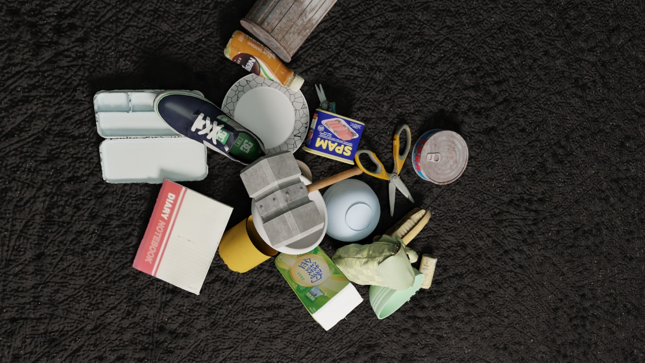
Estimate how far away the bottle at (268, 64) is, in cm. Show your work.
Edge pixels: (228, 40), (301, 87)
Real span parallel to the image plane ≈ 17.5 cm
Apparent span = √((301 − 228)² + (87 − 40)²) = 87 px
Focal length ≈ 460 px
Distance from the camera = focal length × real span / apparent span = 460 × 17.5 / 87 = 92.5 cm
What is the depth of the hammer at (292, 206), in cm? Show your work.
Edge pixels: (259, 216), (359, 168)
Real span parallel to the image plane ≈ 22.9 cm
Apparent span = √((359 − 259)² + (216 − 168)²) = 111 px
Distance from the camera = focal length × real span / apparent span = 460 × 22.9 / 111 = 94.9 cm
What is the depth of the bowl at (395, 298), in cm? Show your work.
Edge pixels: (369, 299), (424, 276)
Real span parallel to the image plane ≈ 14.4 cm
Apparent span = √((424 − 369)² + (299 − 276)²) = 60 px
Distance from the camera = focal length × real span / apparent span = 460 × 14.4 / 60 = 110.4 cm
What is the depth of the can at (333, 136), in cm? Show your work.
Edge pixels: (309, 129), (358, 145)
Real span parallel to the image plane ≈ 11.2 cm
Apparent span = √((358 − 309)² + (145 − 129)²) = 52 px
Distance from the camera = focal length × real span / apparent span = 460 × 11.2 / 52 = 99.1 cm
